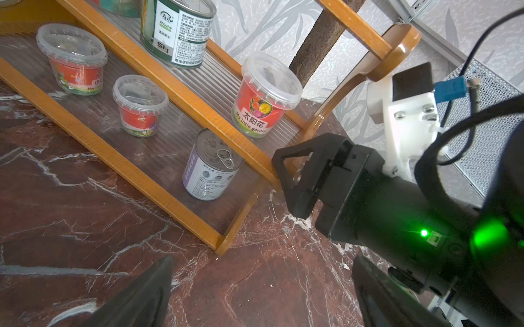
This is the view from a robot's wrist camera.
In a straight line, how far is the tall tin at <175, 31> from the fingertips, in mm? Estimated at 225 mm.
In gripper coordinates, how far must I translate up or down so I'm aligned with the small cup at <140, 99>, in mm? Go 44 mm up.
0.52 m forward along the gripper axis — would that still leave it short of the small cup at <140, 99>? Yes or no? No
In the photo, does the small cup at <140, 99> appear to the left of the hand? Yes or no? Yes
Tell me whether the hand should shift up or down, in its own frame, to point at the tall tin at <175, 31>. Go up.
